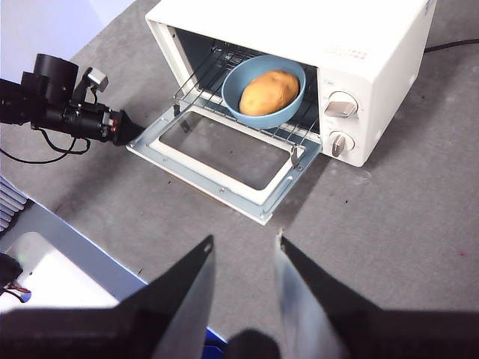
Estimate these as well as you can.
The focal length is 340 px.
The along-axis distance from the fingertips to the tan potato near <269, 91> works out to 14 in.
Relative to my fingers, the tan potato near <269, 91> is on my right.
